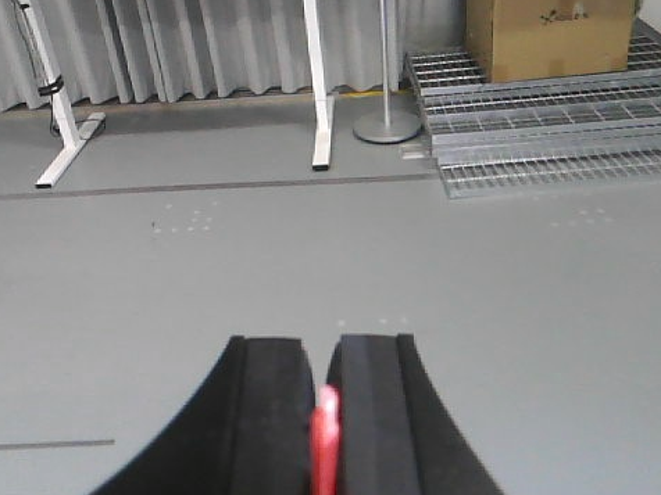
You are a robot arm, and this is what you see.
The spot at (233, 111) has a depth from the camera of 293cm.
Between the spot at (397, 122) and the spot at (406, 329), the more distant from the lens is the spot at (397, 122).
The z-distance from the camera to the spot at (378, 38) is 288cm.
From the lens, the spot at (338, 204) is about 222cm away.
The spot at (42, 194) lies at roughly 244cm from the camera.
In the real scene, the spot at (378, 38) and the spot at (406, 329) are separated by 165cm, point to point.
